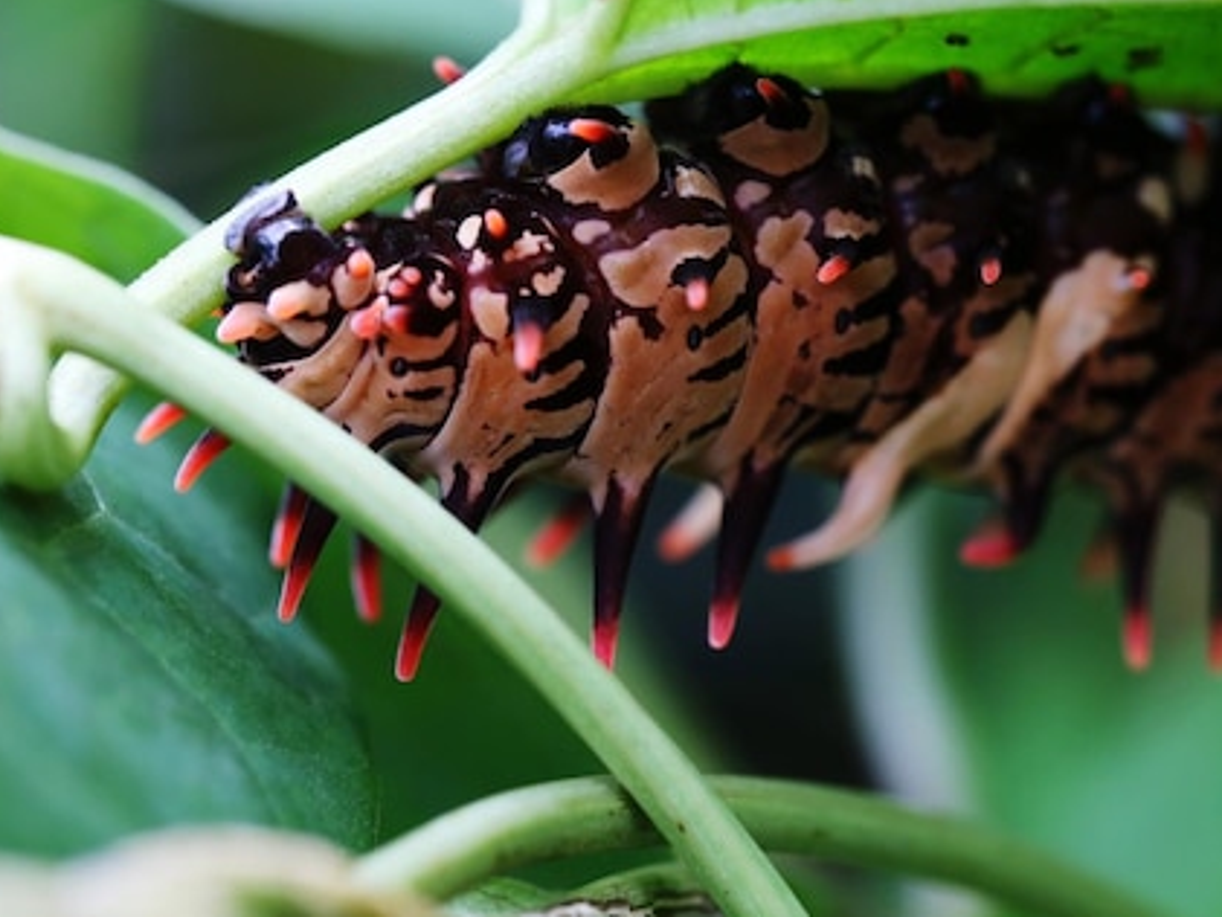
From where this photo was taken, how far away is the green plant stem near (x=335, y=201)? (Unit: cm) Number only. 11.4
Quick sanity check: pixel (x=564, y=346) more than 5.1 centimetres out from the camera? (Y/N) Y
For this image, determine the depth of pixel (x=509, y=738). (Unit: cm) Number only. 15.5
please estimate depth for pixel (x=927, y=195)
(Unit: cm) Number only. 13.6
Depth estimate for pixel (x=851, y=390), please. (Unit: cm) Number only. 13.5
What's the length of the vector from the green plant stem near (x=335, y=201) to pixel (x=509, y=738)? (Unit: cm) Number only. 4.8
Using depth, how far is pixel (x=851, y=390) from pixel (x=927, y=195)? (Unit: cm) Number only. 0.9
